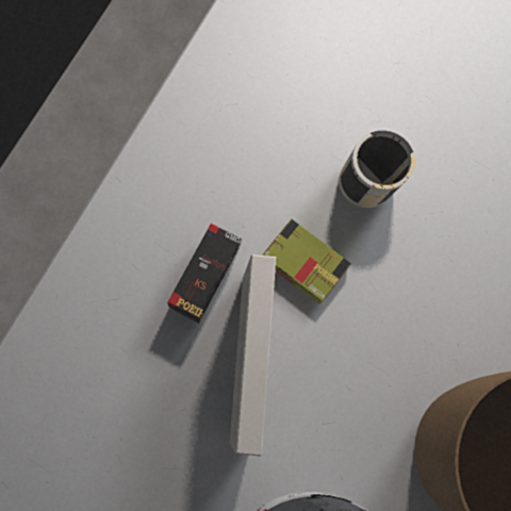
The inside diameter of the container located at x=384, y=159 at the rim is 35 mm.
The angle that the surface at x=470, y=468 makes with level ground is 0°.
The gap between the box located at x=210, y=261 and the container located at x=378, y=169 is 83 mm.
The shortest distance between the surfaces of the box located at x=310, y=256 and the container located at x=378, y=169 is 39 mm.
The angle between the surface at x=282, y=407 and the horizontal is 0°.
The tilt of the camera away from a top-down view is 13°.
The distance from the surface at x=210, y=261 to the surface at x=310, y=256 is 70 mm.
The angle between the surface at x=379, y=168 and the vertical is 90°.
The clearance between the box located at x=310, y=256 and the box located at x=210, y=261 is 16 mm.
